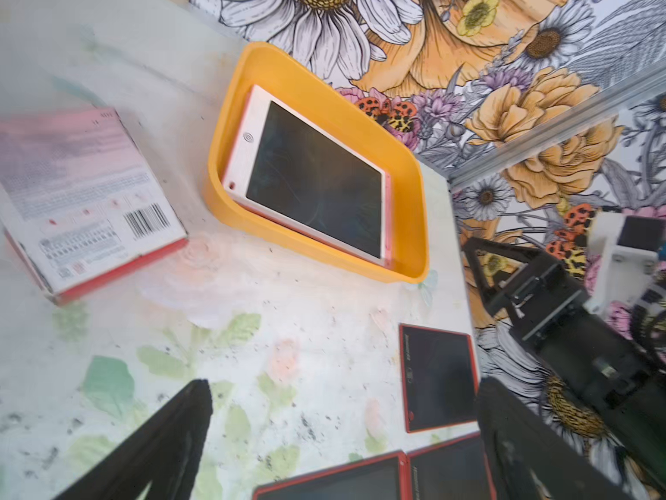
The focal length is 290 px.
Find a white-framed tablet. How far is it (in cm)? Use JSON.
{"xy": [296, 177], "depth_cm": 41.5}
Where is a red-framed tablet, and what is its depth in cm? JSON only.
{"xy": [440, 380], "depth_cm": 50.9}
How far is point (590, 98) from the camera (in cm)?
61.0
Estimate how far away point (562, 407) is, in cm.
55.8
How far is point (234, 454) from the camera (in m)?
0.281
